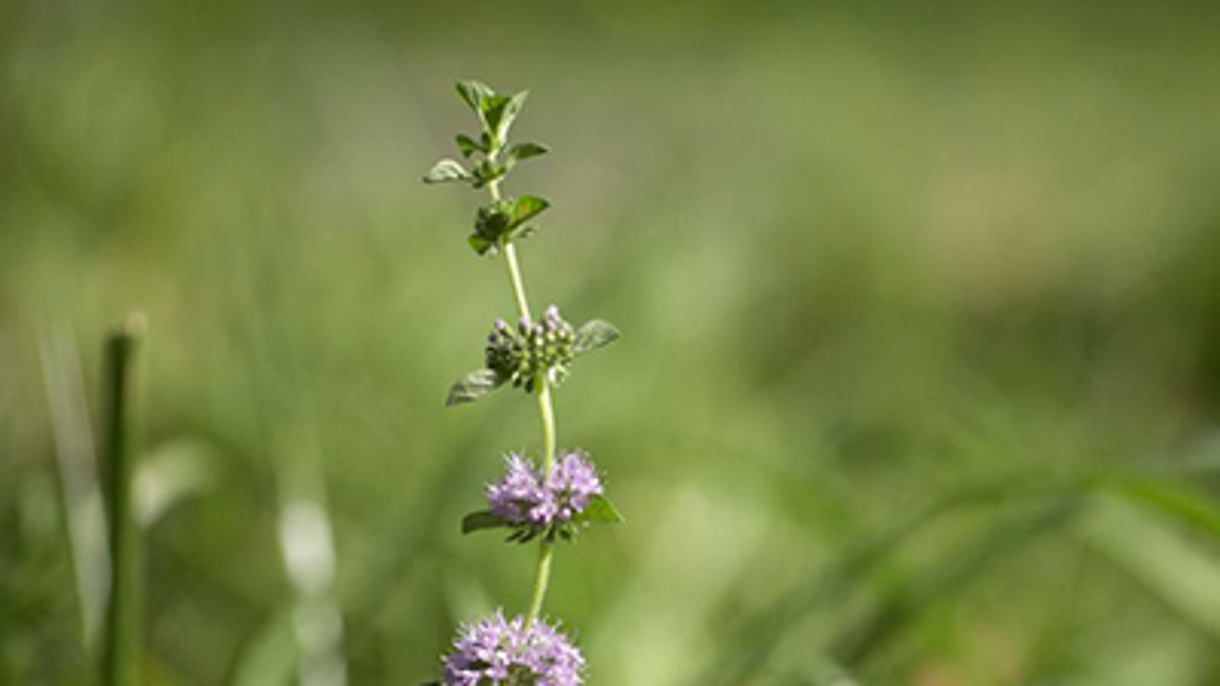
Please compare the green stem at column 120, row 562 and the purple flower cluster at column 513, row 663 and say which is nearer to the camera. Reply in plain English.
The purple flower cluster is the nearer one.
